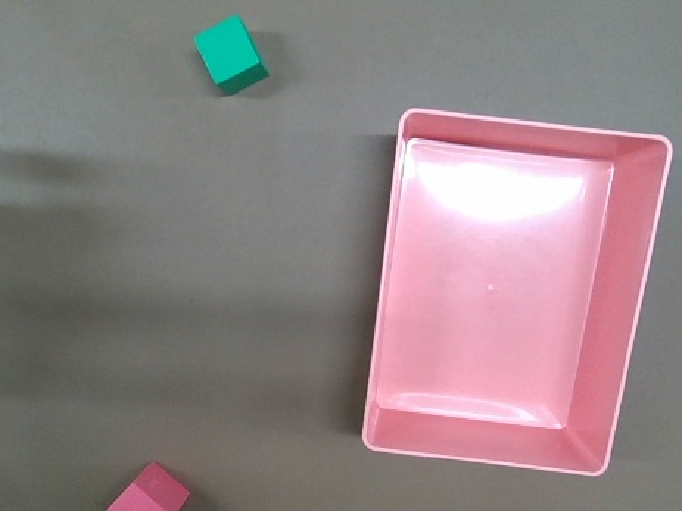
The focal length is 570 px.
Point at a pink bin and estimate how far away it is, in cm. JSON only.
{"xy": [508, 290], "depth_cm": 62.0}
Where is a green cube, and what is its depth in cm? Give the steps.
Position in the image: (230, 53)
Opposite edges: (205, 68), (254, 44)
Span in pixels = sqrt((254 - 205)^2 + (68 - 44)^2) = 55 px
True span: about 5.3 cm
Distance = focal length * true span / span in pixels = 570 * 5.3 / 55 = 54.9 cm
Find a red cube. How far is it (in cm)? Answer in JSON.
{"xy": [146, 502], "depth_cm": 62.9}
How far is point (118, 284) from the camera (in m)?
0.641
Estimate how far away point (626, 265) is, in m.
0.551
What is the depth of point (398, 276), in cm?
62.4
